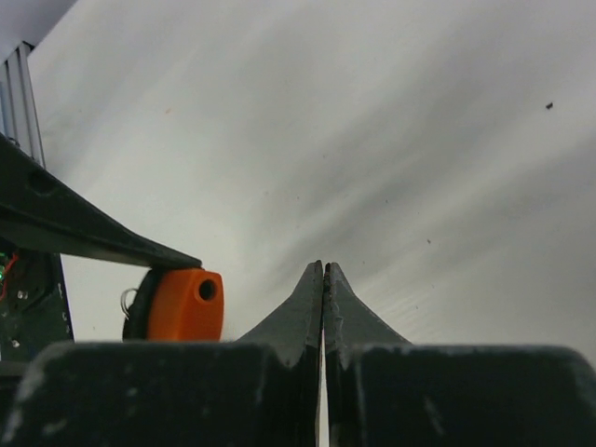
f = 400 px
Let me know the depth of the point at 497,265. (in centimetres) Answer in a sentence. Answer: From the lens, the point at 497,265 is about 23.6cm away.
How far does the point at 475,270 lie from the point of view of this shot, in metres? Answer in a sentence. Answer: From where the picture was taken, the point at 475,270 is about 0.242m away.
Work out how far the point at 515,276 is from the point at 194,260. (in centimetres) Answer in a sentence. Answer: The distance separating the point at 515,276 and the point at 194,260 is roughly 18.2cm.
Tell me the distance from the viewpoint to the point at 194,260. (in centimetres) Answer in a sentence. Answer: Seen from the camera, the point at 194,260 lies at a depth of 18.3cm.
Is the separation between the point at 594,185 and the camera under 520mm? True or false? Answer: true
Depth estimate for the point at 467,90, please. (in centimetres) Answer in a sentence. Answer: The estimated depth of the point at 467,90 from the camera is 26.6cm.
